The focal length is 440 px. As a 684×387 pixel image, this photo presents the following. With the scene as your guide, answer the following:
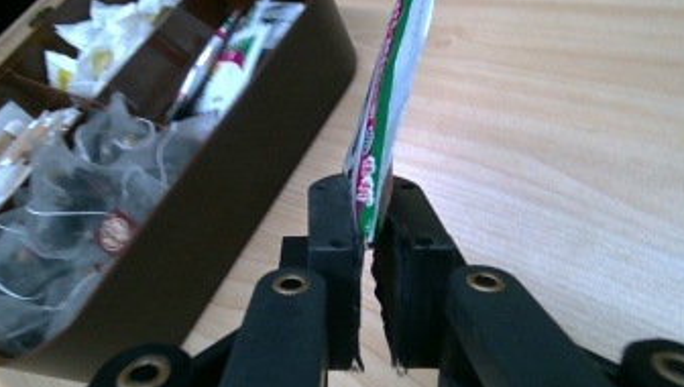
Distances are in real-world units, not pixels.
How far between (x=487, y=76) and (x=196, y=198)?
16.2 cm

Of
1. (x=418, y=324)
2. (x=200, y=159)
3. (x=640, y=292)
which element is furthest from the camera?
(x=200, y=159)

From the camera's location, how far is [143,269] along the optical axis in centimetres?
18.3

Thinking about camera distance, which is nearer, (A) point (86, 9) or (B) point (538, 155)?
(B) point (538, 155)

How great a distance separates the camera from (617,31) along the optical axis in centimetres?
22.4

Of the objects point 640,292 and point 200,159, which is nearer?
point 640,292

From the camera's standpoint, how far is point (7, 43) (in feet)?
1.659

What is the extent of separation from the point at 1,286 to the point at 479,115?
24.3 centimetres

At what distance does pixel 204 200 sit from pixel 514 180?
0.462 feet

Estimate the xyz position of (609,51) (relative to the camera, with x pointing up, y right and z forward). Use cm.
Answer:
(7.0, 13.1, 21.9)

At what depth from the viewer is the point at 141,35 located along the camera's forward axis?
0.284m

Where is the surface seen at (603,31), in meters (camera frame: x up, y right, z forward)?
(0.082, 0.133, 0.226)

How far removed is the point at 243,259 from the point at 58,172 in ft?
0.342

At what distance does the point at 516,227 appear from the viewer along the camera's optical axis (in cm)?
19.2

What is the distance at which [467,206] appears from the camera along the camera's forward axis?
20.4 cm

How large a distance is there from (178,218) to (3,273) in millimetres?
93

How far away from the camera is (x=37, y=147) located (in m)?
0.258

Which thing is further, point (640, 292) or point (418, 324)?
point (640, 292)

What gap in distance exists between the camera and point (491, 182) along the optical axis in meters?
0.206

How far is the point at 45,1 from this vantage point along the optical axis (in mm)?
534

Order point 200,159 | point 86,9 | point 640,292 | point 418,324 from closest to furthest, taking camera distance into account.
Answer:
point 418,324
point 640,292
point 200,159
point 86,9

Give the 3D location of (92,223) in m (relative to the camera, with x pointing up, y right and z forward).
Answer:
(-0.014, -0.119, 0.206)
